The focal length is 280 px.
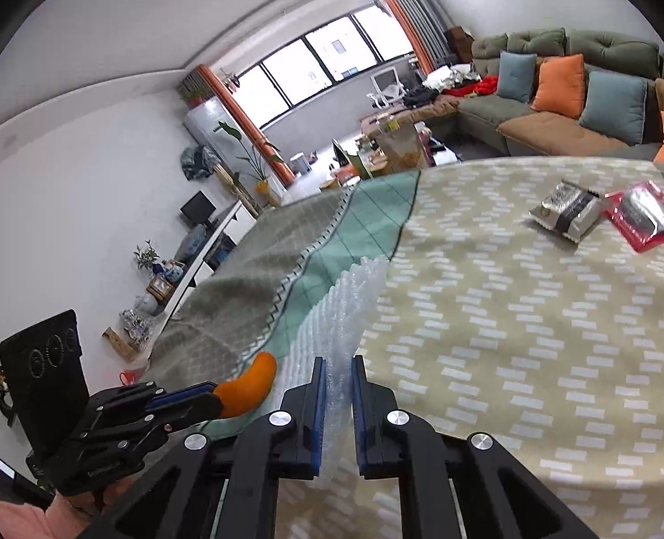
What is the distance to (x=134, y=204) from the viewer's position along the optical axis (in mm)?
1891

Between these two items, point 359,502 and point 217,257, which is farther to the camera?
point 217,257

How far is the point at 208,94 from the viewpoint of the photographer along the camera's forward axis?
8.883 feet

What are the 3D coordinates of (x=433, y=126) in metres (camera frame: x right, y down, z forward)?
(0.764, -1.116, 1.804)

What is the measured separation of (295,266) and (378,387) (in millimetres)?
184

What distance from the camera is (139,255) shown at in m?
1.777

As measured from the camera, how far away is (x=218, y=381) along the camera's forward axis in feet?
0.669

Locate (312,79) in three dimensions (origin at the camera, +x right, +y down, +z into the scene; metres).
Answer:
(-0.335, -3.194, 3.785)

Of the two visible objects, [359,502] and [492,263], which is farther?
[492,263]

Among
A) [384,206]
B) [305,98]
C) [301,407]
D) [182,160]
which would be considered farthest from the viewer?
[305,98]

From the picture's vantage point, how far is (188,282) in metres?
1.802

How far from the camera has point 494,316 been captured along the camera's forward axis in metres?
0.129

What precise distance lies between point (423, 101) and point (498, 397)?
99.50 inches

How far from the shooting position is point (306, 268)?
249 millimetres

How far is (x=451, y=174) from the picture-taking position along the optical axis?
233 mm

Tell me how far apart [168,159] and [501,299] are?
10.423 ft

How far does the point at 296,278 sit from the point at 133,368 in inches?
69.62
